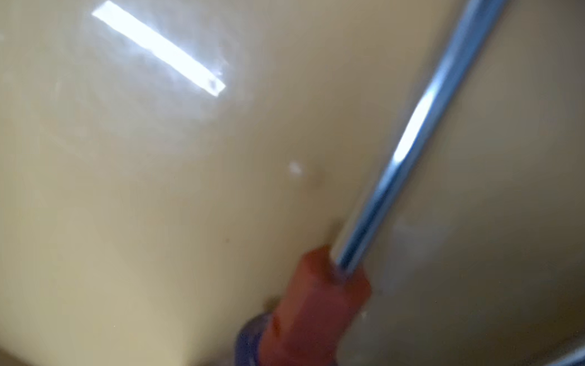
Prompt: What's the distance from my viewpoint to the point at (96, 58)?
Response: 2.6 inches

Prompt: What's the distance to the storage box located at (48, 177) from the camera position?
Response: 2.9 inches

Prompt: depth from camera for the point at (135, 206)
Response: 3.0 inches

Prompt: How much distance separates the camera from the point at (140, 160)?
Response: 2.8 inches

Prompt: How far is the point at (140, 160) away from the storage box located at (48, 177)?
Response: 0.9 inches

